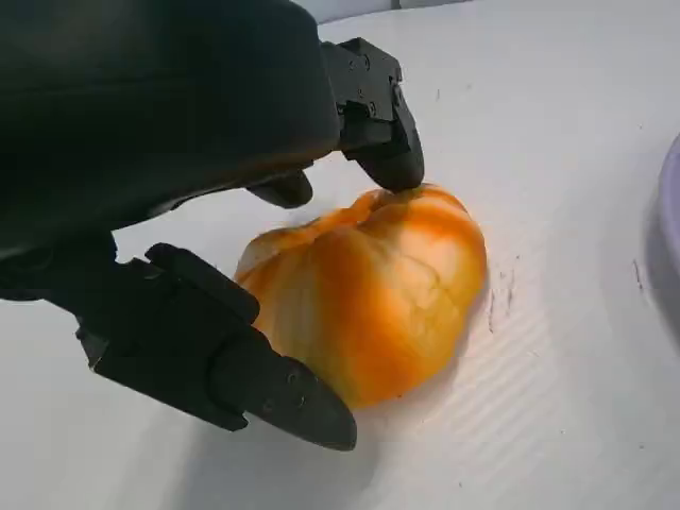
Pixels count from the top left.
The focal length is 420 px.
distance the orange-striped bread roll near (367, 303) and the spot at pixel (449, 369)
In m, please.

Around 0.057 m, point to point.

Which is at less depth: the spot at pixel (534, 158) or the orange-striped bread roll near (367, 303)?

Closer: the orange-striped bread roll near (367, 303)

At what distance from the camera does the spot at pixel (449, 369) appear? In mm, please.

Estimated at 166 mm.

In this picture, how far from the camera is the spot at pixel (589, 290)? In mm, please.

Roughly 172 mm from the viewpoint.

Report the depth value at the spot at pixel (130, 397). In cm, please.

The camera is 20.2 cm from the spot at pixel (130, 397).

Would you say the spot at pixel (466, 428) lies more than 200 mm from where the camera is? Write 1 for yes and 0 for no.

0

